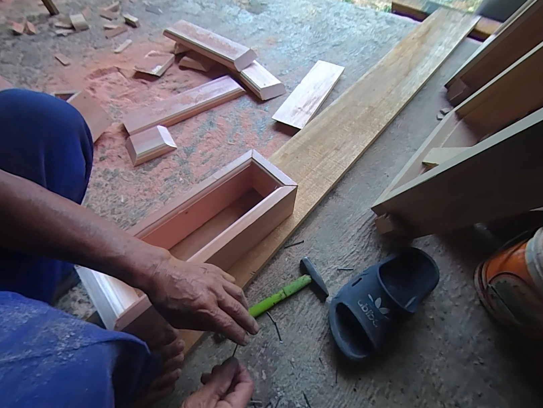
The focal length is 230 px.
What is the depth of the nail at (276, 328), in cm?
47.1
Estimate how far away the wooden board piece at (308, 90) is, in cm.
82.0
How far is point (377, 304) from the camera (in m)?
0.432
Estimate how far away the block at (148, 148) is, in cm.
70.7
